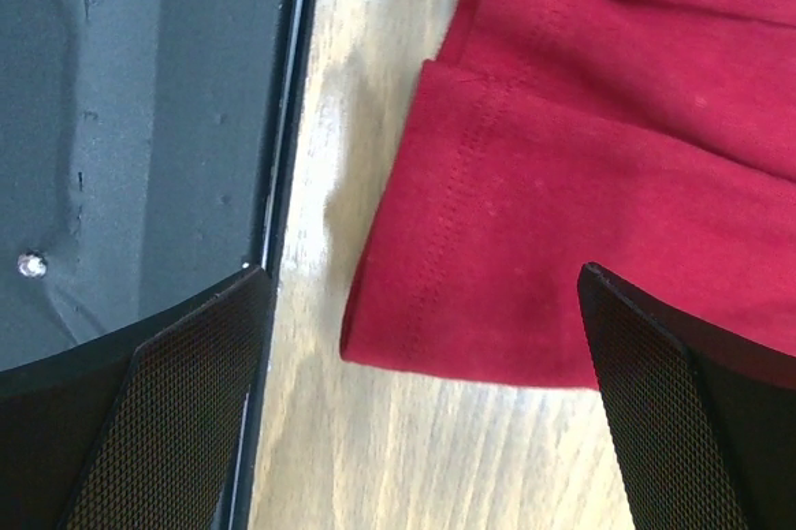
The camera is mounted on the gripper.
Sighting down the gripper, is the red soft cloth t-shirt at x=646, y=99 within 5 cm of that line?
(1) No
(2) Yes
1
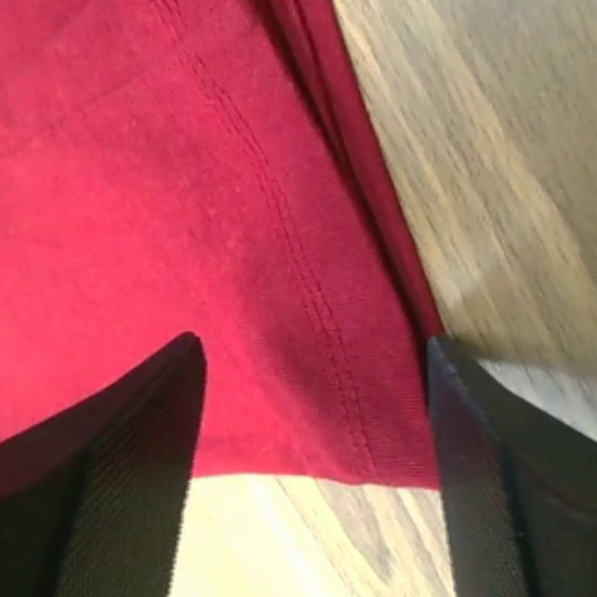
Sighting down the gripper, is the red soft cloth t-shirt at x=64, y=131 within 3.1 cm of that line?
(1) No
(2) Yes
1
